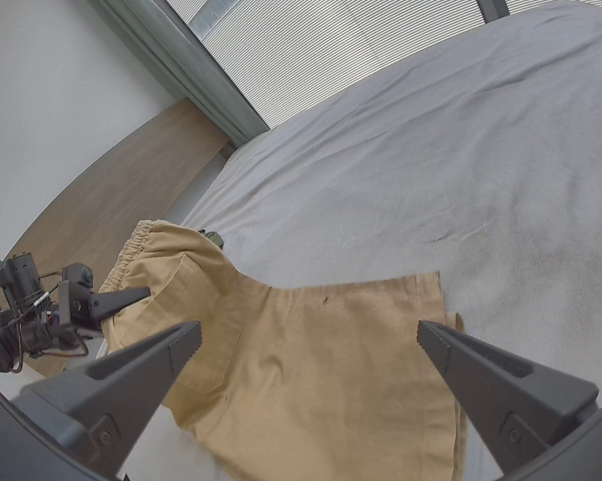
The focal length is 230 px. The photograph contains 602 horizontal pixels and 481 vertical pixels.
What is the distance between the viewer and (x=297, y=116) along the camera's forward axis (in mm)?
1059

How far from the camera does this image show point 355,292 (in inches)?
10.24

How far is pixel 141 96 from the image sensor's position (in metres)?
1.008

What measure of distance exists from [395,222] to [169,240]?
283 millimetres

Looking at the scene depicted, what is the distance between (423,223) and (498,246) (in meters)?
0.092

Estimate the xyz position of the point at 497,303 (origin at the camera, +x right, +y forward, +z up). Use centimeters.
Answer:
(16.6, 15.9, -5.9)

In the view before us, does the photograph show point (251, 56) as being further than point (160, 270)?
Yes

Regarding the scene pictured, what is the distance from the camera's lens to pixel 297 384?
237 mm

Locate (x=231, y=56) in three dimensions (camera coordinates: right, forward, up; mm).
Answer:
(-406, 1033, 1026)

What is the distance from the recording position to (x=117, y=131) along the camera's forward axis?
90.3cm

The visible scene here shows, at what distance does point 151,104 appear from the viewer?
1.063 m

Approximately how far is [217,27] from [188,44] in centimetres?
19.2

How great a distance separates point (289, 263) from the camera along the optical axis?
14.91 inches

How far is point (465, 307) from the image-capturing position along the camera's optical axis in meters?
0.179

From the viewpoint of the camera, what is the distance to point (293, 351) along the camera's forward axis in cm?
26.8

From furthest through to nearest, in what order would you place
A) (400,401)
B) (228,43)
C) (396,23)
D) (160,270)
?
1. (228,43)
2. (396,23)
3. (160,270)
4. (400,401)

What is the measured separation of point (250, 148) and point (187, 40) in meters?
0.716

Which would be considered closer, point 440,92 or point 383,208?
point 383,208

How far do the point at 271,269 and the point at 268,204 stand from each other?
213 millimetres

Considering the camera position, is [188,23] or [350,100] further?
[188,23]

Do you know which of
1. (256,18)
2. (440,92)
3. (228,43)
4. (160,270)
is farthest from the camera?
(228,43)

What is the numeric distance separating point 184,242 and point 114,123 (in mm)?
1173

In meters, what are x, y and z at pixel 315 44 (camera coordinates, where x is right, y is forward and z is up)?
(0.069, 0.906, 0.968)
